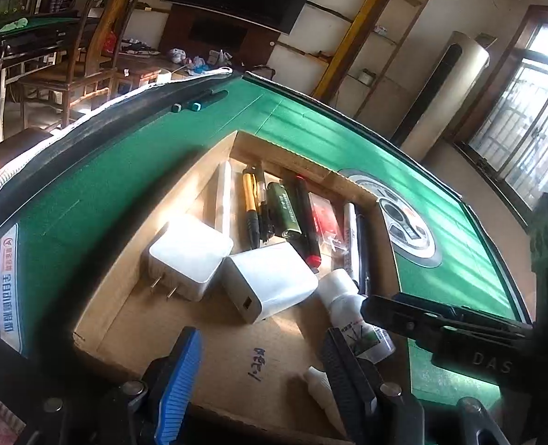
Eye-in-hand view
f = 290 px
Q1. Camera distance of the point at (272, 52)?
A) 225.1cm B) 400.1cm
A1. A

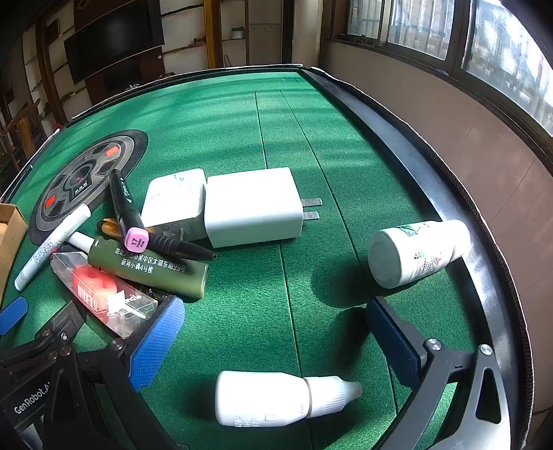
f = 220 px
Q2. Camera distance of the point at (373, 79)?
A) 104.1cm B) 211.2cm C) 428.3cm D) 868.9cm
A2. A

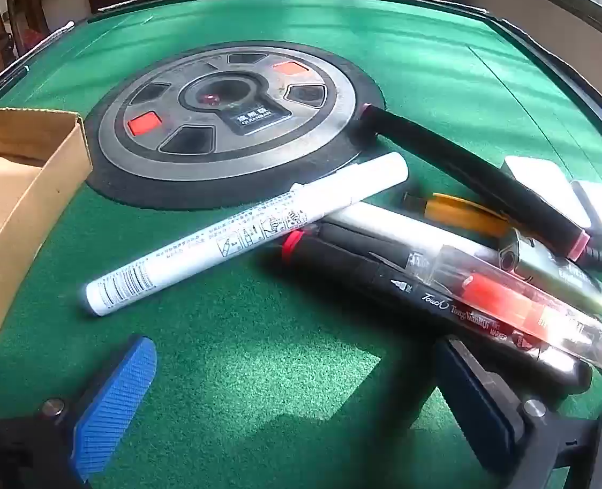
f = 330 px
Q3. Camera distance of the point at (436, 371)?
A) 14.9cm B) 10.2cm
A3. B

